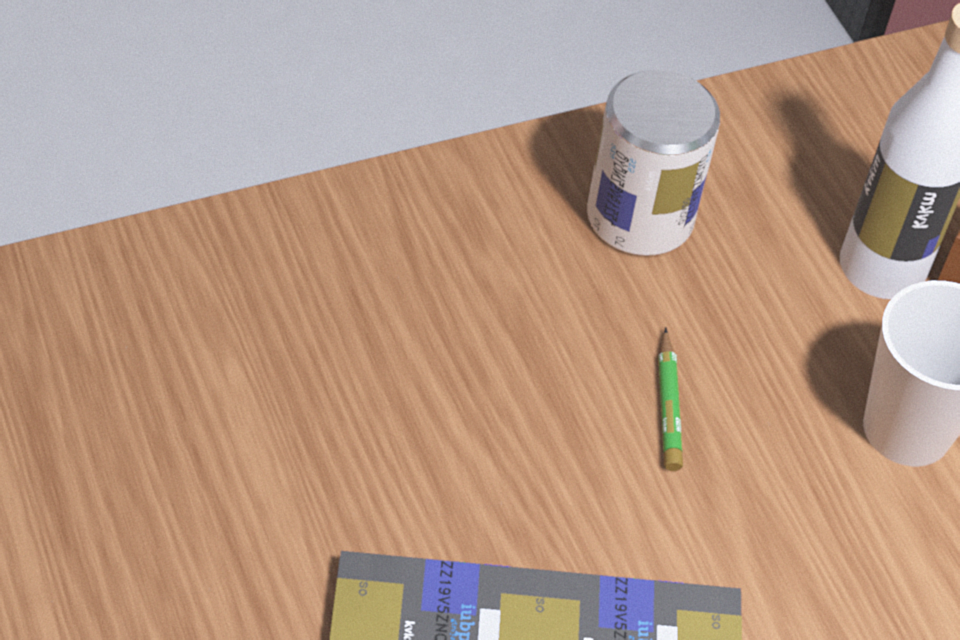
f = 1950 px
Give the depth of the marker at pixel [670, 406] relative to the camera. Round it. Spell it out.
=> One hundred twenty-three centimetres
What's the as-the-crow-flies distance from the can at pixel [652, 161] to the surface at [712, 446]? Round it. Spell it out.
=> Eighteen centimetres
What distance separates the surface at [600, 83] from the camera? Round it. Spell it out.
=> Two hundred sixty-five centimetres
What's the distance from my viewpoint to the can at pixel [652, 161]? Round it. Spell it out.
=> One hundred twenty-four centimetres
